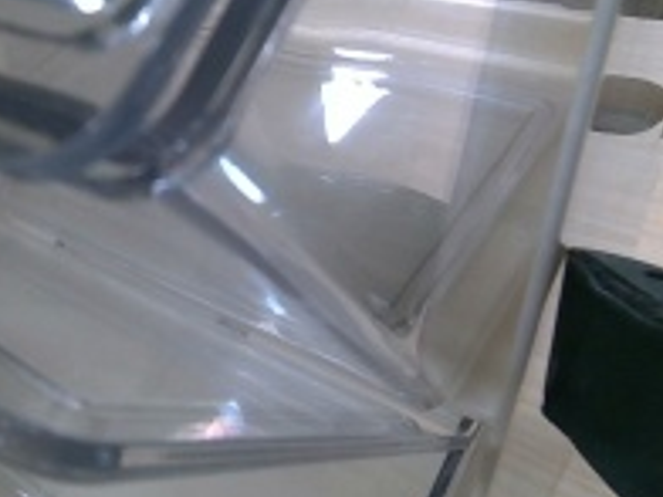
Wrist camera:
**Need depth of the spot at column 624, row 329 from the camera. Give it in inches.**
3.8 inches.

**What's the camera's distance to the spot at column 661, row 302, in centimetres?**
9.5 centimetres.

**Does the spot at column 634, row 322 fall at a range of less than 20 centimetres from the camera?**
Yes.

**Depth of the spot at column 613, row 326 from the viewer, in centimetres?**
9.8 centimetres.

